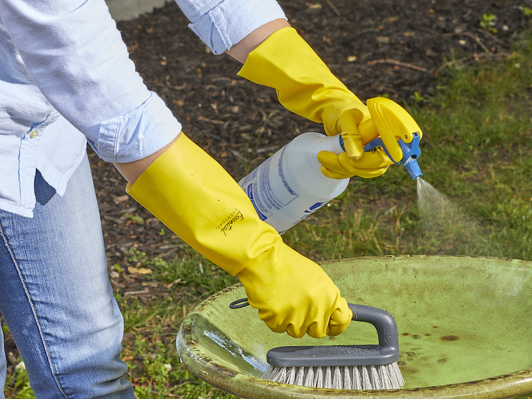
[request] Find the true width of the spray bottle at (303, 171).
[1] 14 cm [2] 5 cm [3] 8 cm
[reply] [3]
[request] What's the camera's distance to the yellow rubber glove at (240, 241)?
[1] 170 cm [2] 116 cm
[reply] [2]
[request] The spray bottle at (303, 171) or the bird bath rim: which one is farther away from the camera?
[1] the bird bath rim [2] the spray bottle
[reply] [2]
